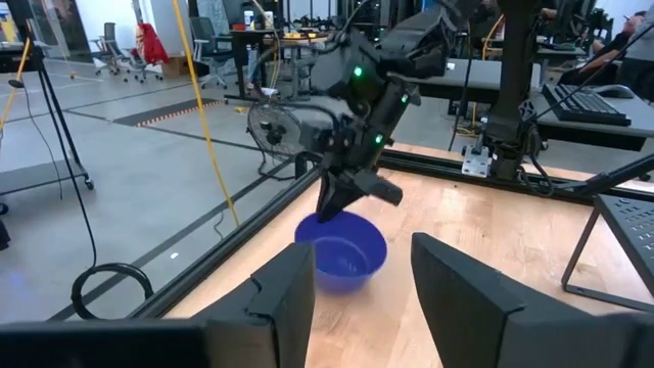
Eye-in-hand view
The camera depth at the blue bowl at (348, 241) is 466 mm.
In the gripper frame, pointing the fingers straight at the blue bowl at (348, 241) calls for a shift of 16 mm right and 175 mm down.
